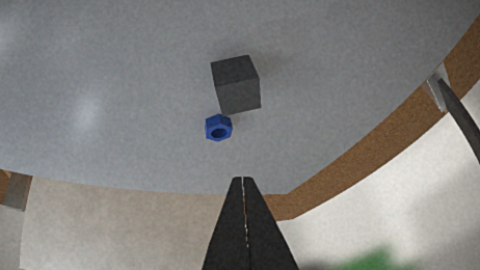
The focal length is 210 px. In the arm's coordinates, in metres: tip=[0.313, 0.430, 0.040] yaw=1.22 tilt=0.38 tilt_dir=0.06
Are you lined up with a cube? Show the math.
Cube: pixel (236, 84)
Spot straight below the gripper: (215, 59)
Gap right in the picture ≈ 0.012 m
Gap up in the picture ≈ -0.002 m
Picture right, in the arm's axes = (cos(yaw), sin(yaw)) = (cos(1.22), sin(1.22)) = (0.344, 0.939)
Picture up, in the arm's axes = (-sin(yaw), cos(yaw)) = (-0.939, 0.344)
Move = gap right × picture right + gap up × picture up = 0.012 × (0.344, 0.939) + (-0.002) × (-0.939, 0.344) = (0.006, 0.011) m
New position = tip + move = (0.313, 0.430) + (0.006, 0.011) = (0.319, 0.441) m
Distance to move = √(0.006² + 0.011²) = 0.013 m
Lined up (within 0.02 m)? 0.013 < 0.02, so yes
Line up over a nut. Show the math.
Nut: pixel (215, 124)
Spot straight below the gripper: (215, 59)
Gap right in the picture ≈ -0.004 m
Gap up in the picture ≈ -0.080 m
Picture right, in the arm's axes = (cos(yaw), sin(yaw)) = (cos(1.22), sin(1.22)) = (0.344, 0.939)
Picture up, in the arm's axes = (-sin(yaw), cos(yaw)) = (-0.939, 0.344)
Move = gap right × picture right + gap up × picture up = -0.004 × (0.344, 0.939) + (-0.080) × (-0.939, 0.344) = (0.074, -0.031) m
New position = tip + move = (0.313, 0.430) + (0.074, -0.031) = (0.387, 0.399) m
Distance to move = √(0.074² + (-0.031)²) = 0.080 m
Lined up before the move (within 0.02 m)? 0.080 ≥ 0.02, so no
